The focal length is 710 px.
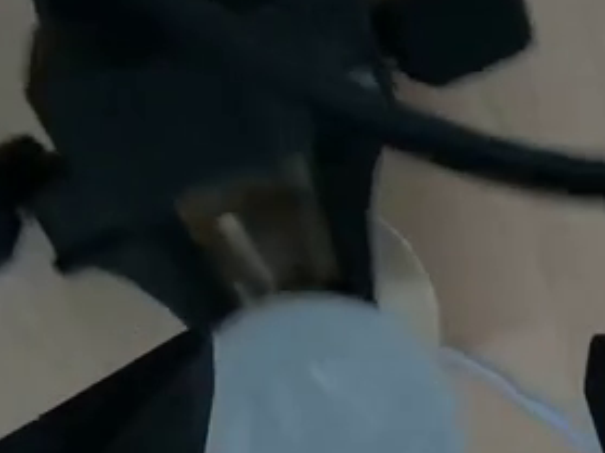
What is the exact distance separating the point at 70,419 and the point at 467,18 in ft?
0.486

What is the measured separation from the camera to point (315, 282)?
0.741 feet

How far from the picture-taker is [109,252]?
0.196 metres

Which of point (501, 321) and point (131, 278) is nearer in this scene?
point (131, 278)

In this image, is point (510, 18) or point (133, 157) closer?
point (133, 157)

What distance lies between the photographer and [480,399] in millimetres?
273

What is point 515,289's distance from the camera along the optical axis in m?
0.271

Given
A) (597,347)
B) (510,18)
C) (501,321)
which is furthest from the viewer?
(501,321)

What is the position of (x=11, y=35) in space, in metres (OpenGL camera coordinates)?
(-0.106, 0.070, -0.261)

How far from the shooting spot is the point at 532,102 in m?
0.264

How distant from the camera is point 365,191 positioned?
20.3 cm

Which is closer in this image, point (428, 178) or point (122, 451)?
point (122, 451)

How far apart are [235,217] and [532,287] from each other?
4.66 inches

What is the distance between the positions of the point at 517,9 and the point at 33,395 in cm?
22.1

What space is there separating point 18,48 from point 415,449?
208mm

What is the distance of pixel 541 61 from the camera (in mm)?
262

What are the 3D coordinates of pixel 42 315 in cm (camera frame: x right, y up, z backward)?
(-9.9, -3.4, -27.2)

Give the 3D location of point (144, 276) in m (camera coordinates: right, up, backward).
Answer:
(-0.044, -0.014, -0.201)

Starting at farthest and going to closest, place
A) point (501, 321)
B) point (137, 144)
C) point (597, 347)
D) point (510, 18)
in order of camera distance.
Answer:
1. point (501, 321)
2. point (510, 18)
3. point (137, 144)
4. point (597, 347)

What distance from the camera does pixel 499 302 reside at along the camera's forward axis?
27.2 cm

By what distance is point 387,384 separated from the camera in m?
0.135

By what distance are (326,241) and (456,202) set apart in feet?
0.236
